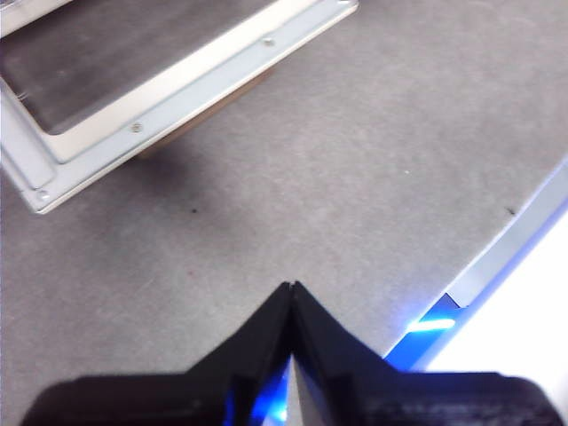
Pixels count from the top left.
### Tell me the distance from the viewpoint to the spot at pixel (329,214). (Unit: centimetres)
Roughly 33.6 centimetres.

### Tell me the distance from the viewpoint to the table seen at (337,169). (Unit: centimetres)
Roughly 34.6 centimetres.

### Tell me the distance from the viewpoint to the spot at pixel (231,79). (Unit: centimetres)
Roughly 30.2 centimetres.

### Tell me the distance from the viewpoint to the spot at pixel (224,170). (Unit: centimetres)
Roughly 33.2 centimetres.

